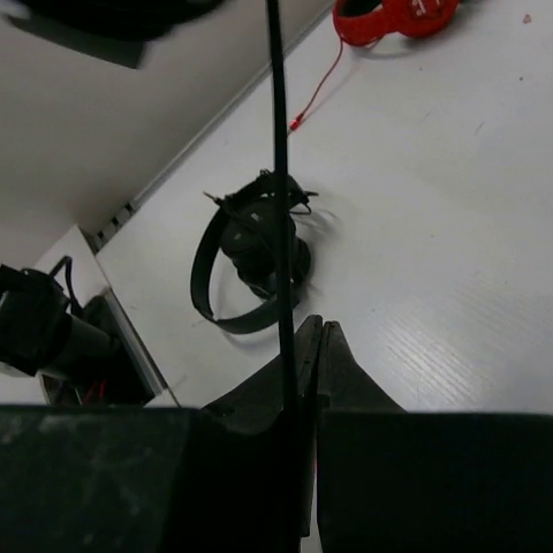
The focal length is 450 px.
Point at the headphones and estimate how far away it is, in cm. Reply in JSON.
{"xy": [364, 22], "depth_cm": 51.8}
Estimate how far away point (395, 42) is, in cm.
56.1
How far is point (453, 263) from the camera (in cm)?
36.3
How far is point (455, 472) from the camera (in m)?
0.031
